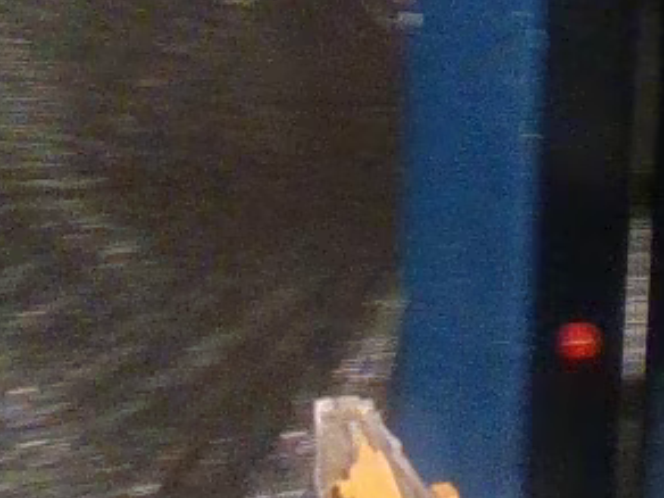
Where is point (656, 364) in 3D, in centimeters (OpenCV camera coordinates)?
(9.9, 3.5, 41.9)

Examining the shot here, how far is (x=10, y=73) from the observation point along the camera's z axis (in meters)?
0.280

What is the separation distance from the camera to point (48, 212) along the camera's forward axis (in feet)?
0.941

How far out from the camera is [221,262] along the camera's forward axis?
1.028ft

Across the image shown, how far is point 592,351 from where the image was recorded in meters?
0.400

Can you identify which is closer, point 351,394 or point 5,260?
point 5,260

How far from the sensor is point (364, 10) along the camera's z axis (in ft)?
1.085

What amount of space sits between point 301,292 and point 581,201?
103 millimetres

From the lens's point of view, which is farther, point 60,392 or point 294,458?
point 294,458

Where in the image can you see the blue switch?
(467, 60)

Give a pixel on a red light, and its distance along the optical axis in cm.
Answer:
(574,339), 39.8 cm

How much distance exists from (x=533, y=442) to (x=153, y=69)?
174 millimetres

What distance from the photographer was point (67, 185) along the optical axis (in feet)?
0.948

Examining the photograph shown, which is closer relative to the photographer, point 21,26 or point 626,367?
point 21,26

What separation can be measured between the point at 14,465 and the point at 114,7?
0.316 ft

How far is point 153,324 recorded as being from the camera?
0.997 feet

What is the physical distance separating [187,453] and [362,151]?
3.28 inches

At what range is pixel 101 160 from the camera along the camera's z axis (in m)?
0.293

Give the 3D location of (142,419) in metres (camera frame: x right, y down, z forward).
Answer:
(-0.041, 0.037, 0.303)
